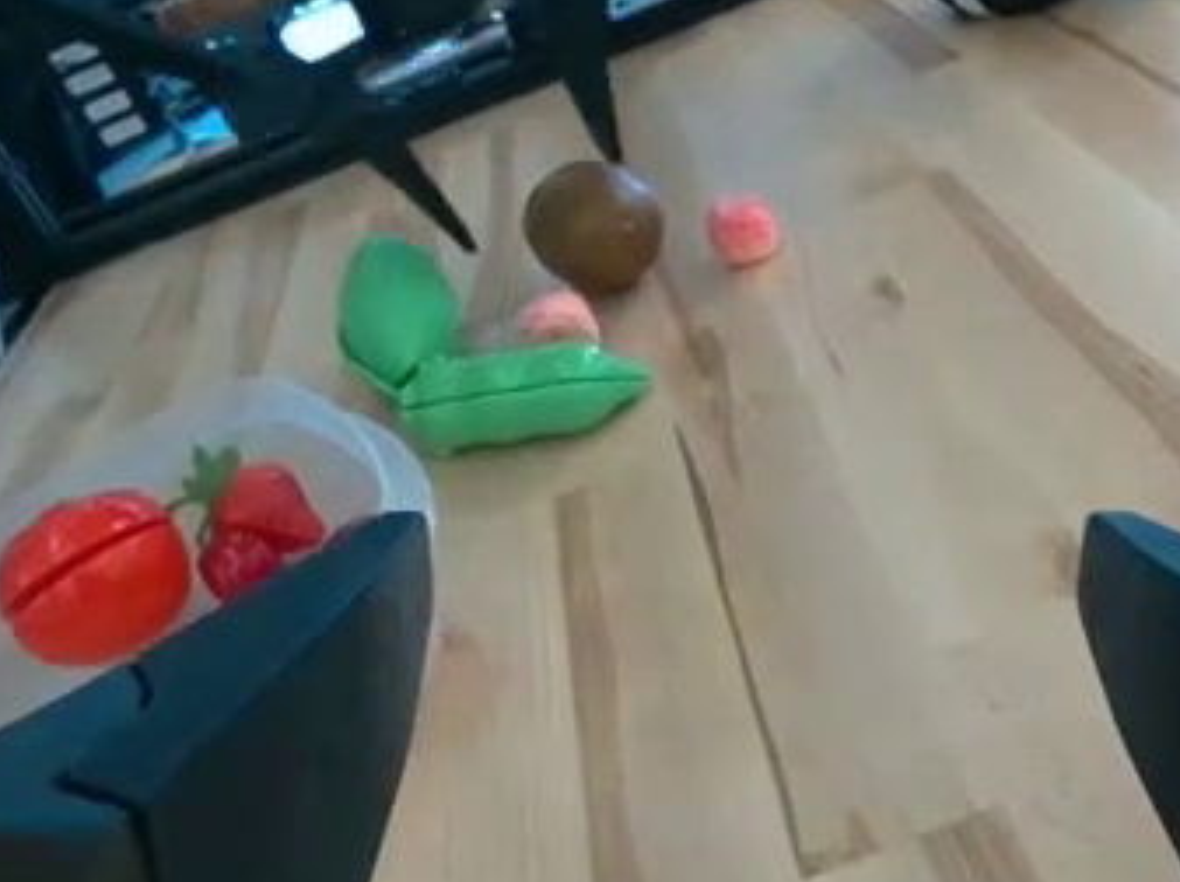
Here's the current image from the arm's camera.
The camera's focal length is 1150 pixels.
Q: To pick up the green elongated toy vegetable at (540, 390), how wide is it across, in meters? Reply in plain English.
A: The green elongated toy vegetable at (540, 390) is approximately 0.029 meters in width.
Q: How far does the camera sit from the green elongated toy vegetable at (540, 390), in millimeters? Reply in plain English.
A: In camera coordinates, the green elongated toy vegetable at (540, 390) has a depth of 376 millimeters.
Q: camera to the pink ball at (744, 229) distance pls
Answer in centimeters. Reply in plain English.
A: From the viewpoint of this photo, the pink ball at (744, 229) is 42.6 centimeters away.
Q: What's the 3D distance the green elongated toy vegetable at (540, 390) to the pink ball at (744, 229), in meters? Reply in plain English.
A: Taking depth into account, the green elongated toy vegetable at (540, 390) and the pink ball at (744, 229) are 0.104 meters apart.
